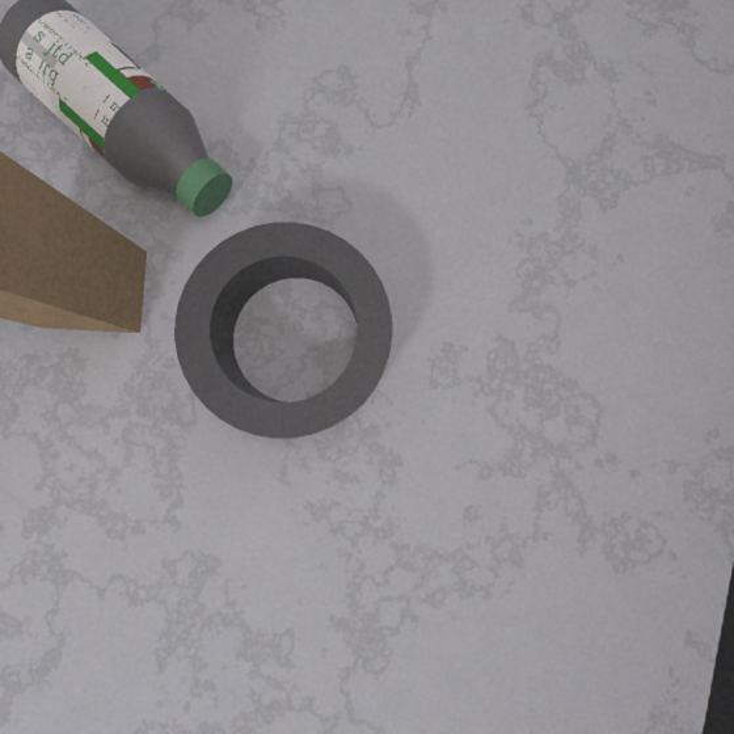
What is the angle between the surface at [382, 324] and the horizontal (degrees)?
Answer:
0
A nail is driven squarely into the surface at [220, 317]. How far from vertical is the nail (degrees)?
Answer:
90
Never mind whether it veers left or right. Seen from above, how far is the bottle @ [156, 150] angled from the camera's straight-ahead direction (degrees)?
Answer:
45
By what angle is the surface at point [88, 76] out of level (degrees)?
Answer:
0
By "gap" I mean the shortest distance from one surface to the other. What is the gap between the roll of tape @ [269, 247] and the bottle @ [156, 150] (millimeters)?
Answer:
31
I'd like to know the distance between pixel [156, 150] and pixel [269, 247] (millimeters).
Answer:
81
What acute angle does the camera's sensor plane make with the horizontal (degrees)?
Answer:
4
